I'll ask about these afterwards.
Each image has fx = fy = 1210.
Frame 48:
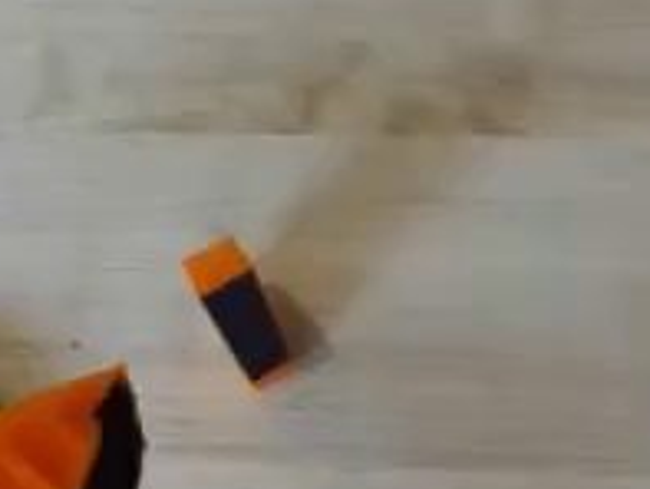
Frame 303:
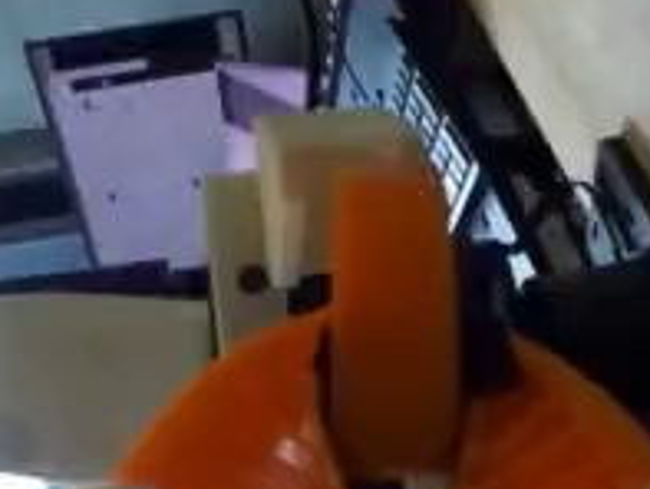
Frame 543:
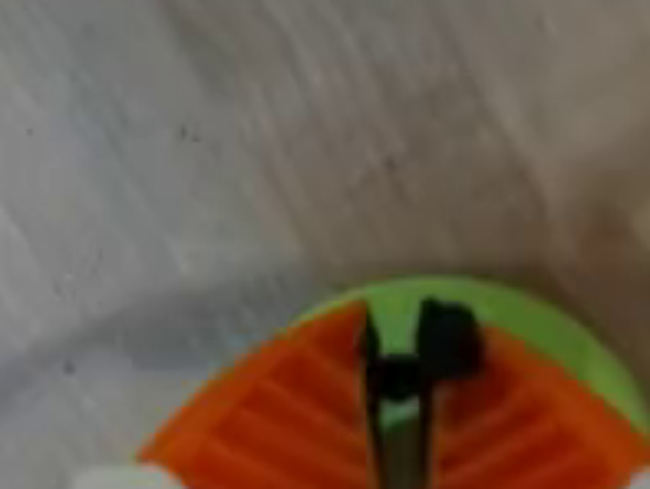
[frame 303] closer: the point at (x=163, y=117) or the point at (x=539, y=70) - the point at (x=539, y=70)
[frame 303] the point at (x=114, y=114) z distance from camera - 215.6 cm
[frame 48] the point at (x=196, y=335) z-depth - 46.8 cm
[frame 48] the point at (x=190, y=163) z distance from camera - 50.4 cm
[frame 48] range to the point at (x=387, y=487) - 43.1 cm
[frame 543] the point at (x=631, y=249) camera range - 25.0 cm
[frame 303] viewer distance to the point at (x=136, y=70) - 215.6 cm
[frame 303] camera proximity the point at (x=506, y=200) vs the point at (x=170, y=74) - the point at (x=506, y=200)
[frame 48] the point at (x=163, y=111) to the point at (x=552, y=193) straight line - 16.7 cm
